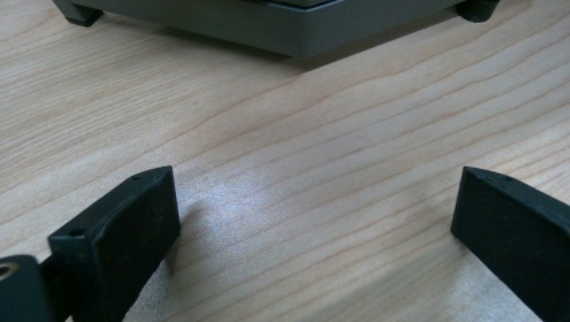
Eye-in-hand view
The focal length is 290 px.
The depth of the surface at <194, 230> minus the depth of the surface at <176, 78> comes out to -3.3 centimeters.
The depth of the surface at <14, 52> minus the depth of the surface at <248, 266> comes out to 4.6 centimeters.
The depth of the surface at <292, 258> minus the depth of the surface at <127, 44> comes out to -4.8 centimeters.
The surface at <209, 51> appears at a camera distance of 14.5 centimeters.
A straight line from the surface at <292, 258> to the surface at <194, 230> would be 3.6 centimeters long.
